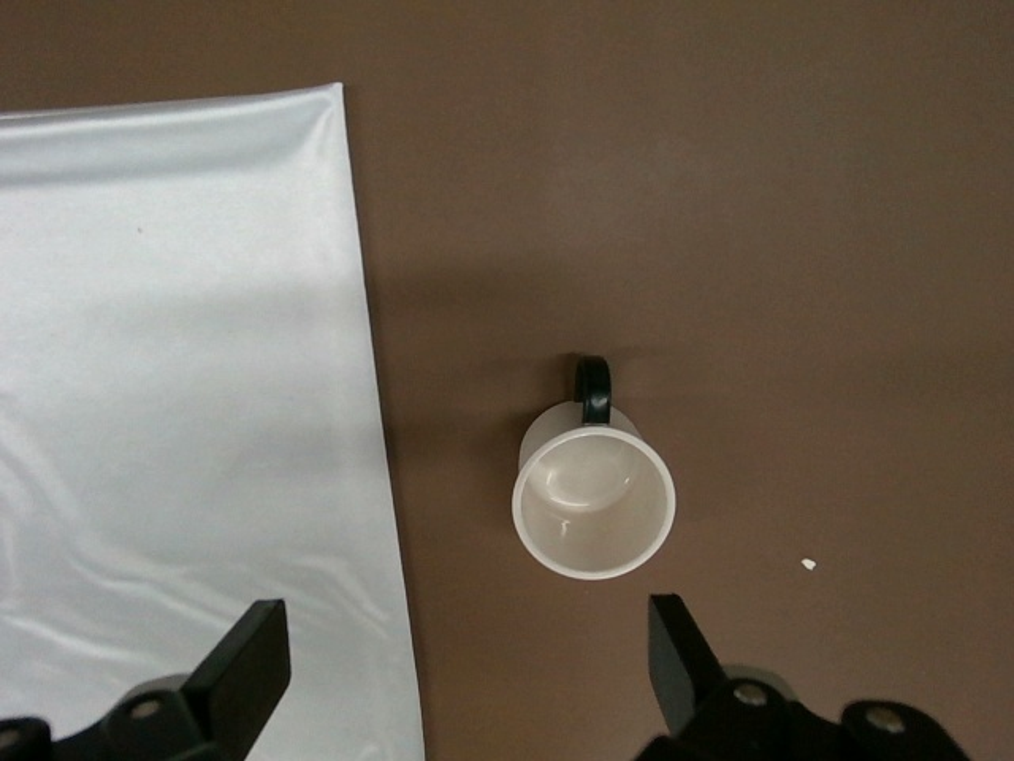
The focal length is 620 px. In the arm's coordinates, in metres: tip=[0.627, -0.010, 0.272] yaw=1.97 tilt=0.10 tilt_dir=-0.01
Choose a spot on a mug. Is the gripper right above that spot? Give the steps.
Mug: pixel (593, 493)
Spot straight below the gripper: (507, 386)
Gap right in the picture ≈ 0.061 m
Gap up in the picture ≈ -0.080 m
Picture right, in the arm's axes = (cos(yaw), sin(yaw)) = (cos(1.97), sin(1.97)) = (-0.389, 0.921)
Picture up, in the arm's axes = (-sin(yaw), cos(yaw)) = (-0.921, -0.389)
Move = gap right × picture right + gap up × picture up = 0.061 × (-0.389, 0.921) + (-0.080) × (-0.921, -0.389) = (0.050, 0.087) m
Target = tip + move = (0.627, -0.010) + (0.050, 0.087) = (0.677, 0.077) m
Distance to move = √(0.050² + 0.087²) = 0.100 m
Lined up (within 0.02 m)? 0.100 ≥ 0.02, so no
